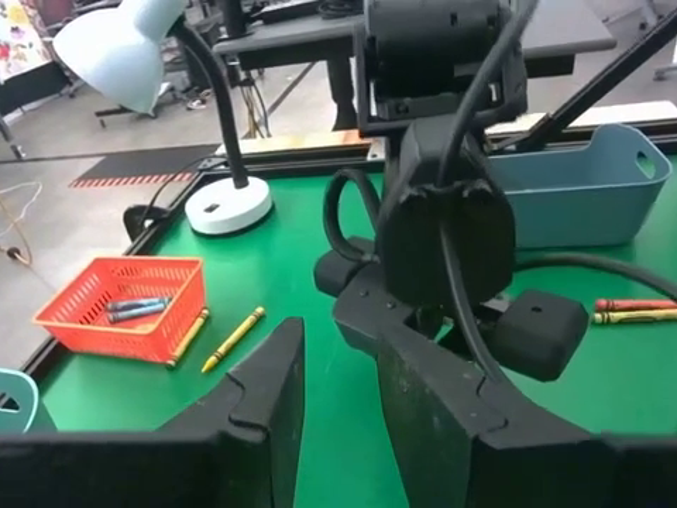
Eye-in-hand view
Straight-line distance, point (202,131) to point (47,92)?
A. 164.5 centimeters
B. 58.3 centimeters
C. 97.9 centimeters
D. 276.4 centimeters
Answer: D
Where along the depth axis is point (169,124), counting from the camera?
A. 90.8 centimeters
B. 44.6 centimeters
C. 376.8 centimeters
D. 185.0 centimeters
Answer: C
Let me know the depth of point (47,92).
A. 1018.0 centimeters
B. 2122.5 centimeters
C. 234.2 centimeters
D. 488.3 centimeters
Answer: D
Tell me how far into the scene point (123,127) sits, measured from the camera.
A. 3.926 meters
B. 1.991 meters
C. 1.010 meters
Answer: A
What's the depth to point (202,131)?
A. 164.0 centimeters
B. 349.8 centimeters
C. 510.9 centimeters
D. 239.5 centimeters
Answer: B
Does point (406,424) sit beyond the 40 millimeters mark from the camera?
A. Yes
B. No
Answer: A
